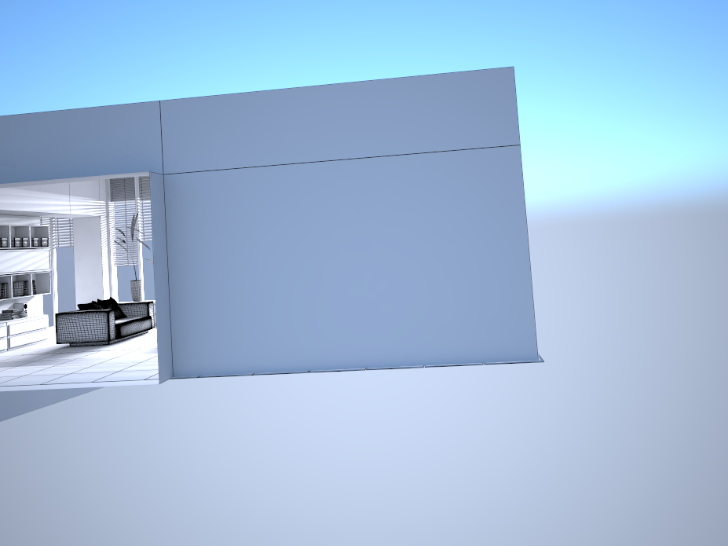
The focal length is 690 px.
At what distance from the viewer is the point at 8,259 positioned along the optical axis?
1156cm

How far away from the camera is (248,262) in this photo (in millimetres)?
7544

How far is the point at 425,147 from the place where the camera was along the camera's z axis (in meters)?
7.24

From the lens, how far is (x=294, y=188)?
24.4 feet

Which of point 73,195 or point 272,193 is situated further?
point 73,195

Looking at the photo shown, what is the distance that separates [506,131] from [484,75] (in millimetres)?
645

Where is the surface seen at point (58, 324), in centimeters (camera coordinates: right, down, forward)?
(-476, 79, 1095)

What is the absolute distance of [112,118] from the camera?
7663mm

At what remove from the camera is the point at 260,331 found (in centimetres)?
756

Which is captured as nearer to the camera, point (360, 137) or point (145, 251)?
point (360, 137)

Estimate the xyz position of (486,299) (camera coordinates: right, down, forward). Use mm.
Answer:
(1270, 274, 7243)

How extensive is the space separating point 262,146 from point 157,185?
3.98 feet

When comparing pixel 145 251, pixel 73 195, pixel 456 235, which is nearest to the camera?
pixel 456 235

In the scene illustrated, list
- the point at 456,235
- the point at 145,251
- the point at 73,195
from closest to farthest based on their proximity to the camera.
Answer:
the point at 456,235 < the point at 73,195 < the point at 145,251

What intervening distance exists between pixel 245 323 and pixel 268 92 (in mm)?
2525

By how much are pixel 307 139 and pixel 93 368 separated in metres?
3.97

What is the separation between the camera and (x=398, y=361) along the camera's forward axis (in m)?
7.39

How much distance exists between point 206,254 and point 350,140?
201 cm

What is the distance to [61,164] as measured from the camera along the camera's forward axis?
7.77 metres

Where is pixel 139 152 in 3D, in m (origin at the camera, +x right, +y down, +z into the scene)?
(-2.51, -1.34, 7.64)

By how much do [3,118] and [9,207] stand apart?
12.2 feet

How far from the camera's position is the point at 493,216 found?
23.6ft
